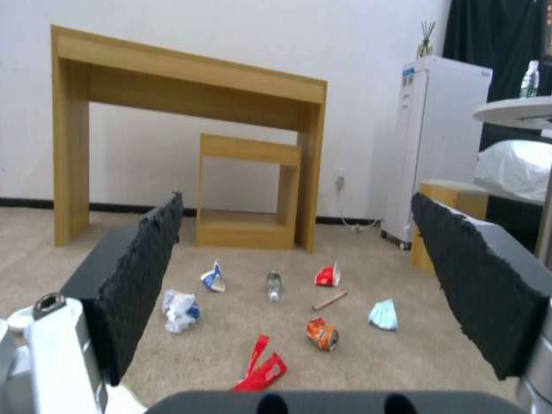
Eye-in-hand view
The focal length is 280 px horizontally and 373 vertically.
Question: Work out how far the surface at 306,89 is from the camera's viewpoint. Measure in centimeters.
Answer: 154.9 centimeters.

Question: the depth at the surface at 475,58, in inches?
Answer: 99.9 inches.

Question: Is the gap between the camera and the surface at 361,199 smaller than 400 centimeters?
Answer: Yep.

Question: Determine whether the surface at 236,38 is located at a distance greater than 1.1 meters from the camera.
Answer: Yep.

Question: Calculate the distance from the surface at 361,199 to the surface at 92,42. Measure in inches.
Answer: 79.9 inches.

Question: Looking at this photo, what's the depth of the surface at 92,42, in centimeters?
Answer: 126.2 centimeters.

